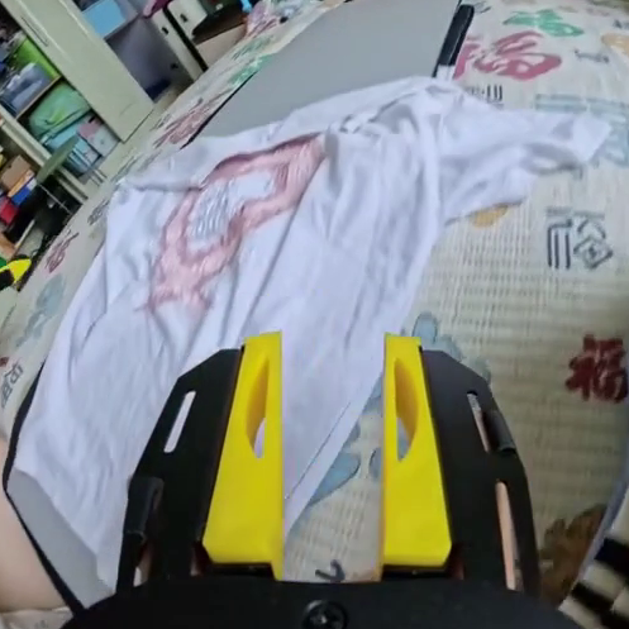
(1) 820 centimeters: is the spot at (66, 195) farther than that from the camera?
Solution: no
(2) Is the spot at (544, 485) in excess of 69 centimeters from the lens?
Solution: no
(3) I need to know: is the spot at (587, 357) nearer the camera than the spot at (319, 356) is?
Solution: yes
